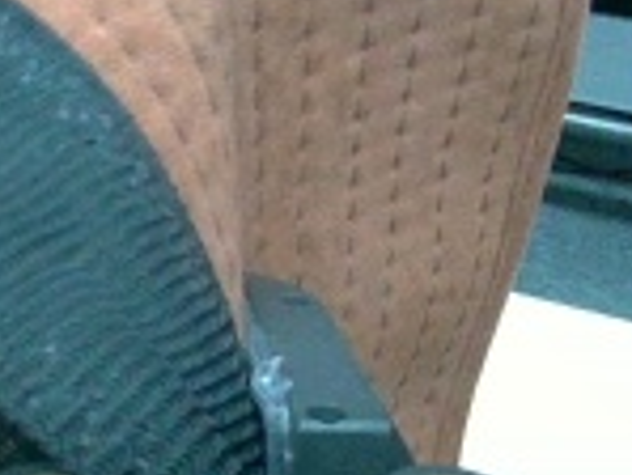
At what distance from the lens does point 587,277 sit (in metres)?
1.73

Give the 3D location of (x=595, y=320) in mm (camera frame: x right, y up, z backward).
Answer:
(144, -45, -531)

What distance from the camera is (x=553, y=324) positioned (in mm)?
523

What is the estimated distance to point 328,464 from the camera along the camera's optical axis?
8.3 cm

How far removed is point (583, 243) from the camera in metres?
1.83

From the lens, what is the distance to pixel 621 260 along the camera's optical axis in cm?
179.6

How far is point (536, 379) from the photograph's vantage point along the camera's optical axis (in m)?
0.48

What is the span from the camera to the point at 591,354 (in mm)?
506

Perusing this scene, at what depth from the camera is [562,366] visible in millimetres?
494

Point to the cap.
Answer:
(392, 61)
